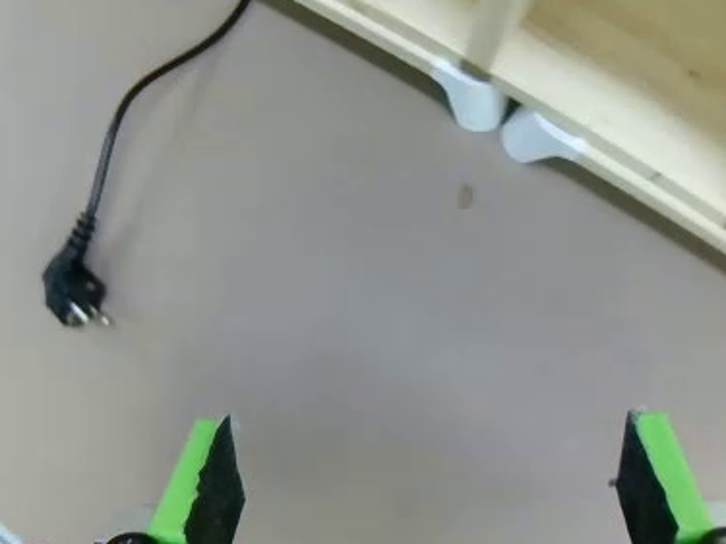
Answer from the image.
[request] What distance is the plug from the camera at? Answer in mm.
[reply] 418 millimeters
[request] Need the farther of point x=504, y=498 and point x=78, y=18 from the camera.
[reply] point x=78, y=18
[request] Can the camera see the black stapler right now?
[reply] nope
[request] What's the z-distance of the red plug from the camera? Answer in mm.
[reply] I don't see any red plug in this image.
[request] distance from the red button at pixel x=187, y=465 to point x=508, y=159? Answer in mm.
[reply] I can't answer that: there isn't a red button in the photo.
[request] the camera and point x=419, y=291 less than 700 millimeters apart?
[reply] yep
